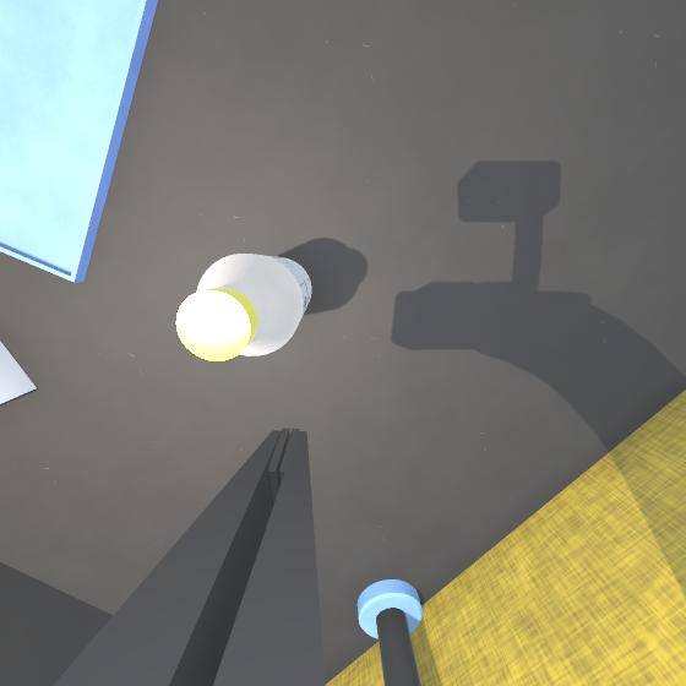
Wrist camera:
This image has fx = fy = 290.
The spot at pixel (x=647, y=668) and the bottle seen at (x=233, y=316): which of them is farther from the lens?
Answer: The spot at pixel (x=647, y=668) is further.
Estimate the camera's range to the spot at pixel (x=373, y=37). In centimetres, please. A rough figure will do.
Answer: It's 25 cm away.
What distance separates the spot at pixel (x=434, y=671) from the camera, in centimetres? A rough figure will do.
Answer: It's 36 cm away.
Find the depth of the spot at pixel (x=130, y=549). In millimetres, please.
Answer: 373 mm or so.
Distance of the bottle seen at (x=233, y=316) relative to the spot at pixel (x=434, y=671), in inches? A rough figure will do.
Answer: Close to 20 in.
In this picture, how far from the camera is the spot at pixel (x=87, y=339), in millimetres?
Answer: Maybe 301 mm.
